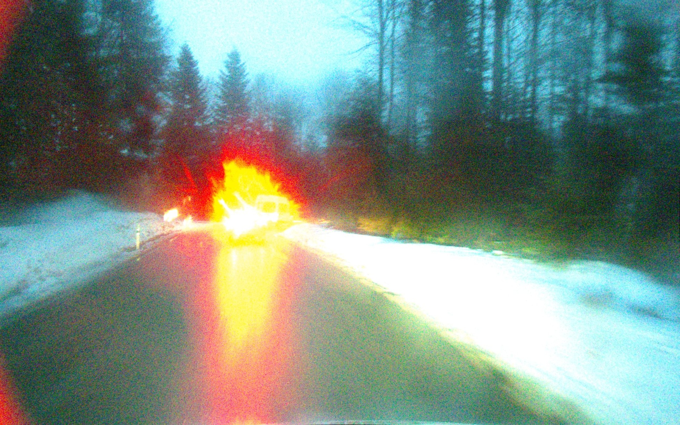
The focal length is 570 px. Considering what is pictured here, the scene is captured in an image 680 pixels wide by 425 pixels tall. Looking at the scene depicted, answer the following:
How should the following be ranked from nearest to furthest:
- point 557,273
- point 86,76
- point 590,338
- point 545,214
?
point 590,338 < point 557,273 < point 545,214 < point 86,76

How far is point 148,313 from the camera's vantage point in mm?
8306

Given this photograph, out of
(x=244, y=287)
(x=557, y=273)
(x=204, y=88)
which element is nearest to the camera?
(x=244, y=287)

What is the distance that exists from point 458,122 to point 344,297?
12453 millimetres

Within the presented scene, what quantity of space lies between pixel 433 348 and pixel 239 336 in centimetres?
232

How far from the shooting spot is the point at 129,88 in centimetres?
4017

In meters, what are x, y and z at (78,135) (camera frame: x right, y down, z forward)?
(-14.50, -3.81, 31.00)

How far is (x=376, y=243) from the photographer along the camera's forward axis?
19005 millimetres

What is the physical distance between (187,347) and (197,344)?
0.13m

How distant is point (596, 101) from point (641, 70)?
5680 millimetres

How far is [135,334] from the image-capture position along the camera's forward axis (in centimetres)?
702

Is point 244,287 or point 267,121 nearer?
point 244,287

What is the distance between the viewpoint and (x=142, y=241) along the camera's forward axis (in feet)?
76.0

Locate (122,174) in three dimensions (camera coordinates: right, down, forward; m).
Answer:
(-14.75, -2.21, 37.75)

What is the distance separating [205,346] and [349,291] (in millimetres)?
4687

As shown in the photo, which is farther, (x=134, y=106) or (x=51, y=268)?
(x=134, y=106)

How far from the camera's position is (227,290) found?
34.9 ft

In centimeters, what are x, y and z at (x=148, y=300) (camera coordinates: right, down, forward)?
(-330, 145, 956)

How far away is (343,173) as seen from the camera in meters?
33.5

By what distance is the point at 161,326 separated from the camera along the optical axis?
7.42 m

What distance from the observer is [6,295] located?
1144 centimetres

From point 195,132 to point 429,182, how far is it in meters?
62.6

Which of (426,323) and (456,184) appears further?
(456,184)
